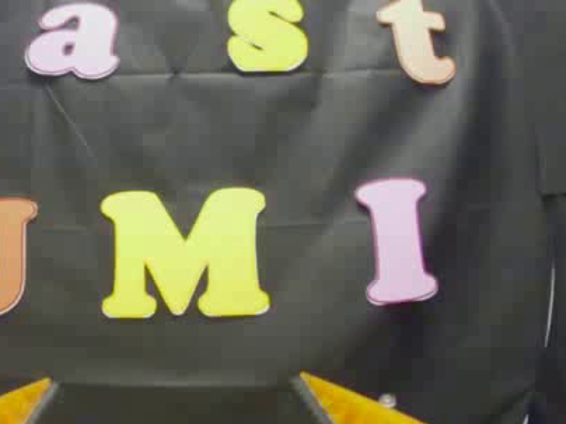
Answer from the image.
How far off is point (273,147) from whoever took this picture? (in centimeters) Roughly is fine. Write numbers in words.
one hundred two centimetres
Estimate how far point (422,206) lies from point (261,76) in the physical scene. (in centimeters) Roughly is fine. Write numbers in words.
fifty-one centimetres
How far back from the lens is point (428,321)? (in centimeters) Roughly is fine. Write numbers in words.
ninety-nine centimetres
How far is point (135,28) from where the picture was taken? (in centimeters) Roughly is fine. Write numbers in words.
ninety-nine centimetres
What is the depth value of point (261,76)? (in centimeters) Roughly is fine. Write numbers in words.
one hundred four centimetres
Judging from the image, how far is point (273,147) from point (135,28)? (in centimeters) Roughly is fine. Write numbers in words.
forty-eight centimetres
